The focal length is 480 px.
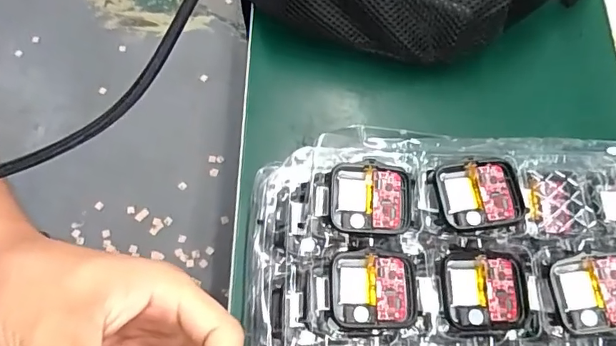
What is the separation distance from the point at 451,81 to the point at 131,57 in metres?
0.970

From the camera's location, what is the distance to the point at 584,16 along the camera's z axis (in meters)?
0.397

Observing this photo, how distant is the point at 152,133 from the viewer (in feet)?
3.787

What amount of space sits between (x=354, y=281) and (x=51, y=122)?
109.3 cm

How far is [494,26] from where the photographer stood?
337 mm

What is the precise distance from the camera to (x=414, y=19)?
1.102ft

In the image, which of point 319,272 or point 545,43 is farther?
point 545,43

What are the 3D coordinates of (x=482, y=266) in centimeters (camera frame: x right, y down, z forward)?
(8.9, 4.7, 24.5)

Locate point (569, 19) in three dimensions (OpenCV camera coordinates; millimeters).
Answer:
(215, -126, 396)

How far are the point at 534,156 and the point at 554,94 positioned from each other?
14.0cm

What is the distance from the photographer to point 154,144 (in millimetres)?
1139

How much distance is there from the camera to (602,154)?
0.889ft

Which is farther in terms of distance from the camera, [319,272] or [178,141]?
[178,141]

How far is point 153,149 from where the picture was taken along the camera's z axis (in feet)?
3.709

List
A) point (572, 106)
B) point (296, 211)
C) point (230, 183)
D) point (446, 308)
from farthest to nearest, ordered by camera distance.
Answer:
point (230, 183)
point (572, 106)
point (296, 211)
point (446, 308)

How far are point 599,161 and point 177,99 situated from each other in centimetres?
103.1

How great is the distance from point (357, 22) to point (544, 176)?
0.548 ft

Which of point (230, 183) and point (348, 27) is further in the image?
point (230, 183)

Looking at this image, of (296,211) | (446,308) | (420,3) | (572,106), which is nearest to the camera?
(446,308)

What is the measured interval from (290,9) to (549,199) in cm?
22.2

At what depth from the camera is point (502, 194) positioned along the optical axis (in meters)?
0.253

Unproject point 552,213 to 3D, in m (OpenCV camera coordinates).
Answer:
(0.133, 0.022, 0.262)

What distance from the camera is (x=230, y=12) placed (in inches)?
47.78
